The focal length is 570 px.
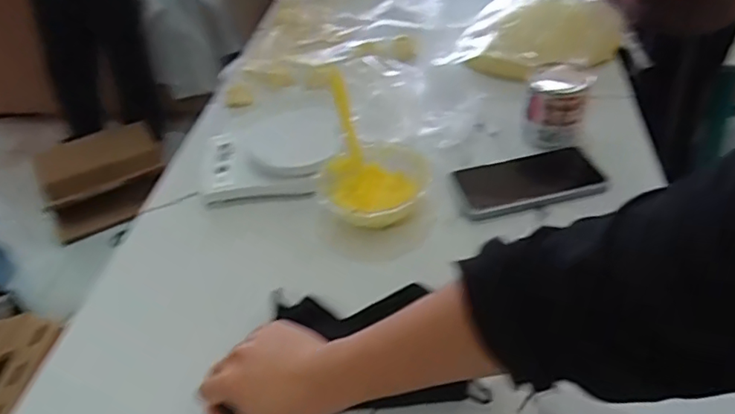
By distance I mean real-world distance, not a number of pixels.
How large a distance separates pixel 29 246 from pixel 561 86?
66.91 inches

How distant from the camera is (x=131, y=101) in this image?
6.787 ft

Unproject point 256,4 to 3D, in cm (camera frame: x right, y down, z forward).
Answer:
(-27.5, -50.2, 141.5)

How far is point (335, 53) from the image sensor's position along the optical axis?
886 mm

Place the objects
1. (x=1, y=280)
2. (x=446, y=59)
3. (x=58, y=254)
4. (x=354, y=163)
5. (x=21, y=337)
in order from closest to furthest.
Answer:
(x=354, y=163), (x=446, y=59), (x=21, y=337), (x=1, y=280), (x=58, y=254)

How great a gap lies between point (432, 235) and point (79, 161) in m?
1.570

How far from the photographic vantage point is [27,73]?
6.774ft

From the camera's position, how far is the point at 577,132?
2.157 ft

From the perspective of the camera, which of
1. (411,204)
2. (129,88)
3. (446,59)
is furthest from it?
(129,88)

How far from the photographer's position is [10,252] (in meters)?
1.726

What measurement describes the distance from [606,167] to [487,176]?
129 millimetres

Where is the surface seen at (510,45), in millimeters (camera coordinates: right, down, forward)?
(197, -222, 785)

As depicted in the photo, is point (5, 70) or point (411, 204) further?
point (5, 70)

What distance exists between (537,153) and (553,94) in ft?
0.250

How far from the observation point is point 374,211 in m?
0.565

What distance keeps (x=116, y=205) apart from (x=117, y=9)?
63.3cm

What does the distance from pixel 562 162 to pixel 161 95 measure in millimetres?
1738

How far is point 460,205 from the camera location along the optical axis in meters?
0.610

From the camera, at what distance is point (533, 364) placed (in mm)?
356

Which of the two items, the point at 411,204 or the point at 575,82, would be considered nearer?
the point at 411,204

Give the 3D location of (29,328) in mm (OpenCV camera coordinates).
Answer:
(-643, 231, 1087)

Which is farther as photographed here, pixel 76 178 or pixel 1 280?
pixel 76 178

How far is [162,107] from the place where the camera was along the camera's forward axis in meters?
2.089
